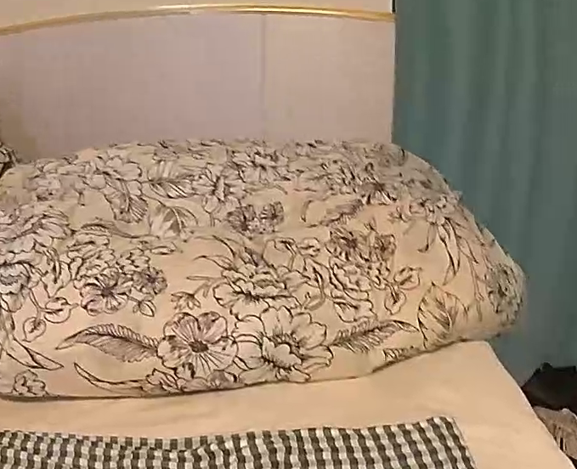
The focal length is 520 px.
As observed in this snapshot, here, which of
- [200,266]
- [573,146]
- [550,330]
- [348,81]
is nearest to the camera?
[200,266]

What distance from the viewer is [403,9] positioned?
4.212ft

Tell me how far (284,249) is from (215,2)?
786mm

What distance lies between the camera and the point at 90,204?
800 mm

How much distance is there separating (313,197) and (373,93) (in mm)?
575

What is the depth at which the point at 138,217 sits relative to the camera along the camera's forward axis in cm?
82.9

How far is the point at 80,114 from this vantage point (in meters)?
1.301

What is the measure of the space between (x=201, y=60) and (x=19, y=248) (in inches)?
30.59

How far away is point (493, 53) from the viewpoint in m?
1.339

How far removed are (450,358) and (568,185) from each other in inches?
39.10

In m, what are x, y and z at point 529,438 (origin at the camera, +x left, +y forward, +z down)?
(-0.319, 0.586, 0.244)

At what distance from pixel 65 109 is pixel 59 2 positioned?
0.302m

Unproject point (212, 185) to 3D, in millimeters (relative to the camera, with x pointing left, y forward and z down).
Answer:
(131, 905, -86)

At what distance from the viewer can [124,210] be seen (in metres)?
0.822

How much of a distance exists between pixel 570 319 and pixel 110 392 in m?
1.595

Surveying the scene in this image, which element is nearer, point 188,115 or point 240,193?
point 240,193

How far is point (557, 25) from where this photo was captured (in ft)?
4.303

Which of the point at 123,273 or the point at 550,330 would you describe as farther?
the point at 550,330

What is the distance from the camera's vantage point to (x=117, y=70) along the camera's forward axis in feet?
4.191

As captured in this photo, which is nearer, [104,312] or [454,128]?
[104,312]

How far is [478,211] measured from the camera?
1482 mm

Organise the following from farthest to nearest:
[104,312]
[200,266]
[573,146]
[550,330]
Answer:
[550,330] → [573,146] → [200,266] → [104,312]

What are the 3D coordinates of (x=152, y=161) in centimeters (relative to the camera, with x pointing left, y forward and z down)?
(23.9, 91.6, -13.6)
